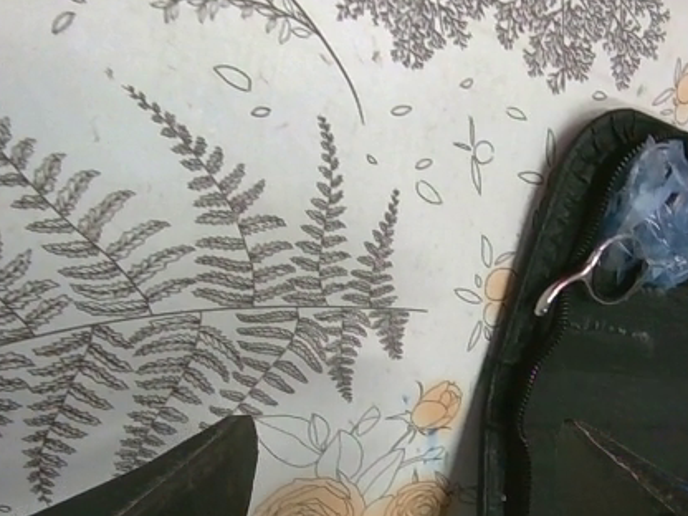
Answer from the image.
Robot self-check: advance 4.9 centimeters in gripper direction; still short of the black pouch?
yep

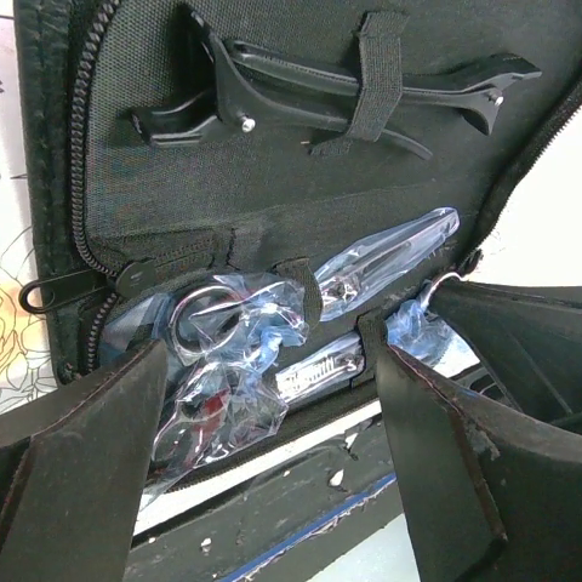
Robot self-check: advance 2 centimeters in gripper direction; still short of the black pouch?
yep

